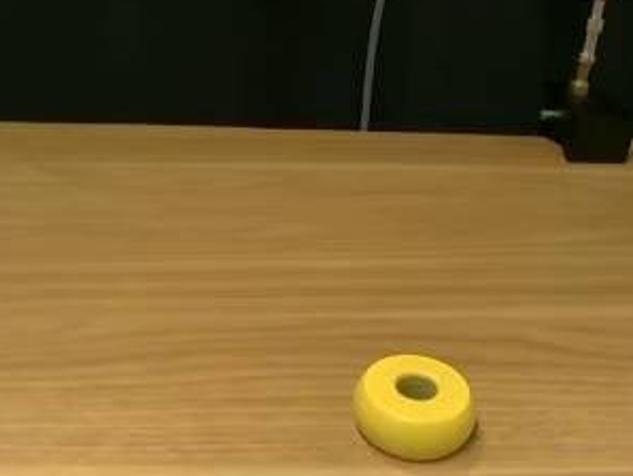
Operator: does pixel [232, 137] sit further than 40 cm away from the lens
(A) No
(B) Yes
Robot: B
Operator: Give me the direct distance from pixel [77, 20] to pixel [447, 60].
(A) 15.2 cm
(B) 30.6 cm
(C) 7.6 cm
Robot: B
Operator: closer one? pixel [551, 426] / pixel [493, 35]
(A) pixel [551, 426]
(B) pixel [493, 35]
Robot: A
